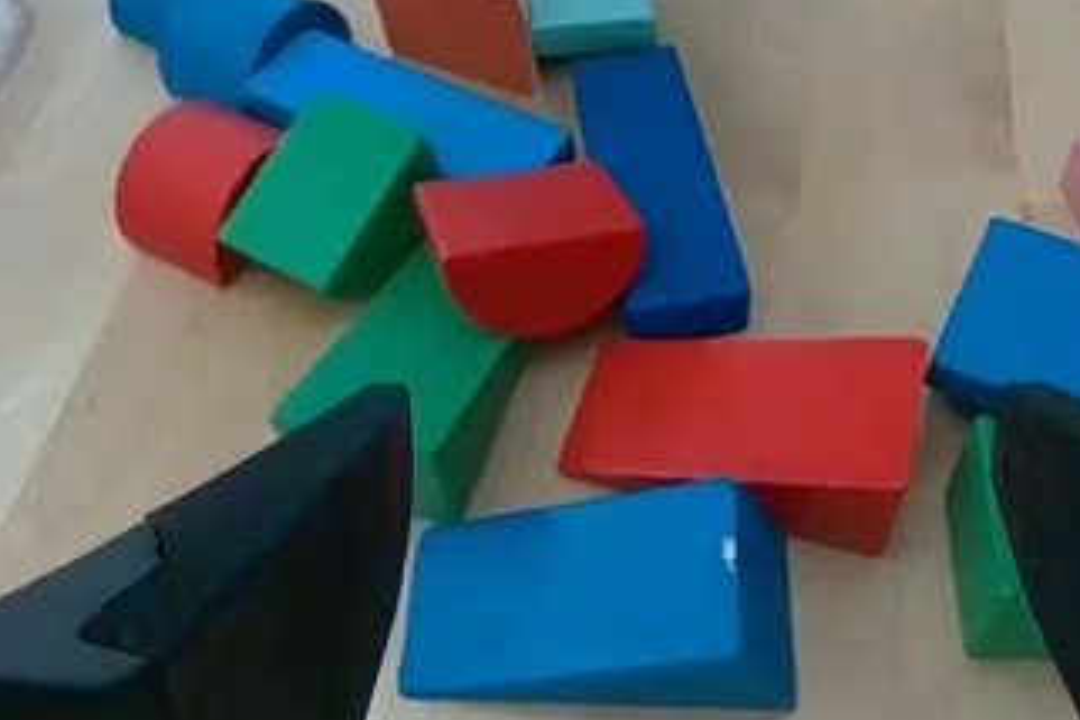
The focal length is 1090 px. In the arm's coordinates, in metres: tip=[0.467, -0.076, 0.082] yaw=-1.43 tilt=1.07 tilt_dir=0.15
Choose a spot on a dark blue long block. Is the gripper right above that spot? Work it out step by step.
Dark blue long block: at (603, 600)
Where the gripper would land: (674, 686)
Error right in the image ≈ -0.010 m
Error up in the image ≈ 0.014 m
Image right, in the arm's axes = (cos(yaw), sin(yaw)) = (cos(-1.43), sin(-1.43)) = (0.140, -0.990)
Image up, in the arm's axes = (-sin(yaw), cos(yaw)) = (0.990, 0.140)
Move = error right × image right + error up × image up = -0.010 × (0.140, -0.990) + 0.014 × (0.990, 0.140) = (0.012, 0.012) m
New position = tip + move = (0.467, -0.076) + (0.012, 0.012) = (0.479, -0.064) m
Length of the move = √(0.012² + 0.012²) = 0.017 m
Lined up (within 0.02 m)? 0.017 < 0.02, so yes
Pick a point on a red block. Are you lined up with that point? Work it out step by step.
Red block: at (782, 415)
Where the gripper would land: (674, 686)
Error right in the image ≈ 0.019 m
Error up in the image ≈ 0.045 m
Image right, in the arm's axes = (cos(yaw), sin(yaw)) = (cos(-1.43), sin(-1.43)) = (0.140, -0.990)
Image up, in the arm's axes = (-sin(yaw), cos(yaw)) = (0.990, 0.140)
Move = error right × image right + error up × image up = 0.019 × (0.140, -0.990) + 0.045 × (0.990, 0.140) = (0.047, -0.013) m
New position = tip + move = (0.467, -0.076) + (0.047, -0.013) = (0.514, -0.089) m
Length of the move = √(0.047² + (-0.013)²) = 0.049 m
Lined up (within 0.02 m)? 0.049 ≥ 0.02, so no
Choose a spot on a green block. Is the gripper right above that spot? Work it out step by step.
Green block: at (408, 344)
Where the gripper would land: (674, 686)
Error right in the image ≈ -0.046 m
Error up in the image ≈ 0.064 m
Image right, in the arm's axes = (cos(yaw), sin(yaw)) = (cos(-1.43), sin(-1.43)) = (0.140, -0.990)
Image up, in the arm's axes = (-sin(yaw), cos(yaw)) = (0.990, 0.140)
Move = error right × image right + error up × image up = -0.046 × (0.140, -0.990) + 0.064 × (0.990, 0.140) = (0.057, 0.054) m
New position = tip + move = (0.467, -0.076) + (0.057, 0.054) = (0.524, -0.022) m
Length of the move = √(0.057² + 0.054²) = 0.079 m
Lined up (within 0.02 m)? 0.079 ≥ 0.02, so no
